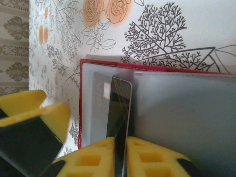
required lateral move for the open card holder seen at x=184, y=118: Right.
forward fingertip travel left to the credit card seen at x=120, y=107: 0.6 inches.
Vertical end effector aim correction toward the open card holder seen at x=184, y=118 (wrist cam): Up.
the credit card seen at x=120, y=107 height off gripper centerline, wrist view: Up by 0.7 inches.
